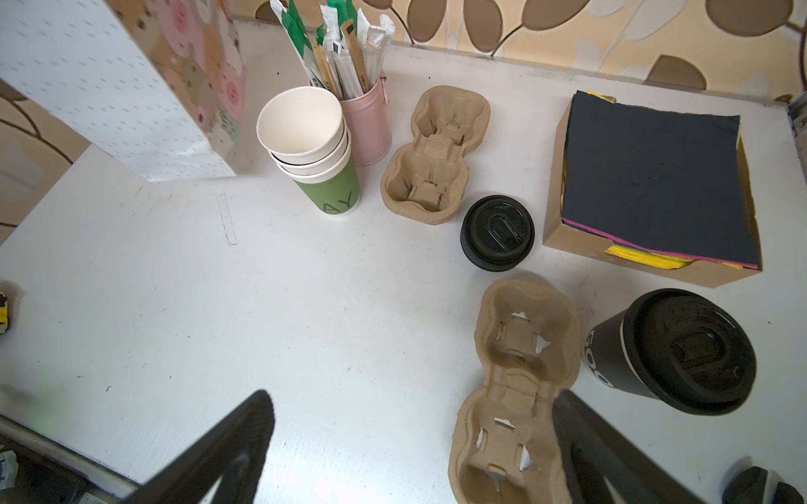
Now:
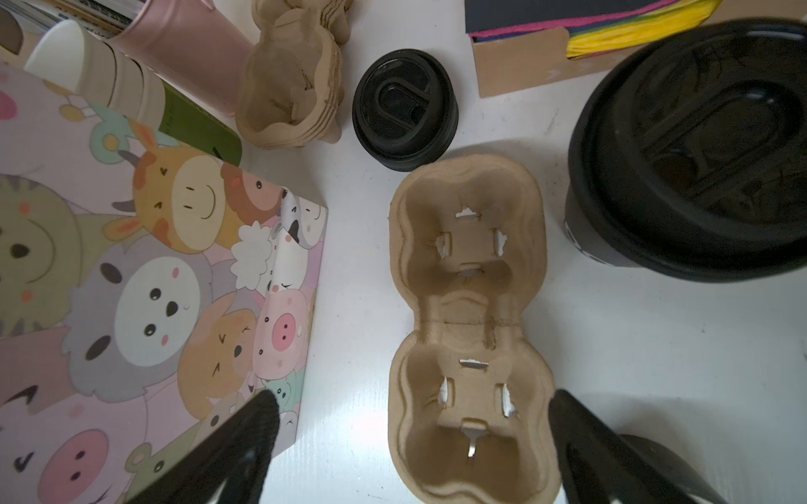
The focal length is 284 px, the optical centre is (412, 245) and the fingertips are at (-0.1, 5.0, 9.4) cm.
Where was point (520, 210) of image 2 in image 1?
[568, 332]
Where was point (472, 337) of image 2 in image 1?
[525, 403]
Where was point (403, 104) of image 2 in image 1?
[503, 231]
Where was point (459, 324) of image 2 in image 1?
[518, 391]
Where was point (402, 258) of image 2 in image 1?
[485, 333]
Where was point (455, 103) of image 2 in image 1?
[532, 244]
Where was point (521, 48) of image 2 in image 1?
[584, 237]
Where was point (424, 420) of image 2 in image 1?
[469, 455]
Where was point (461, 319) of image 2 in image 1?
[520, 389]
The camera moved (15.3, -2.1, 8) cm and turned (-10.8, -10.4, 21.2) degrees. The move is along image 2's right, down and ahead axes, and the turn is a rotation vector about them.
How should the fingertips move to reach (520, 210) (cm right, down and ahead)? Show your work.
Same point in image 1: (568, 332)
Lens distortion: small
With the camera's turn undone = (568, 332) rotated by (10.8, 10.4, -21.2) degrees = (652, 206)
Disparity in x = 652 - 520 = 132 px
Pixels from centre = 652 - 412 = 240 px
Depth = (focal length * move right - pixels from centre * move ahead) / disparity = (284 * 15.3 - 240 * 8) / 132 = (4345.2 - 1920) / 132 = 2425.2 / 132 = 18.4 cm
Right of the camera: about 7.0 cm
Down from the camera: about -2.1 cm
Offset = (right, down, depth) - fingertips = (7.0, -2.1, 18.4) - (-0.1, 5.0, 9.4) = (7.1, -7.1, 9.0) cm
Is that point where the fingertips would close? no
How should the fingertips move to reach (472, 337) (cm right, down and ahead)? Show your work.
Same point in image 1: (525, 403)
Lens distortion: small
With the camera's turn undone = (525, 403) rotated by (10.8, 10.4, -21.2) degrees = (622, 292)
Disparity in x = 622 - 472 = 150 px
Pixels from centre = 622 - 412 = 210 px
Depth = (focal length * move right - pixels from centre * move ahead) / disparity = (284 * 15.3 - 210 * 8) / 150 = (4345.2 - 1680) / 150 = 2665.2 / 150 = 17.8 cm
Right of the camera: about 3.8 cm
Down from the camera: about 5.4 cm
Offset = (right, down, depth) - fingertips = (3.8, 5.4, 17.8) - (-0.1, 5.0, 9.4) = (3.9, 0.4, 8.4) cm
Is that point where the fingertips would close? no
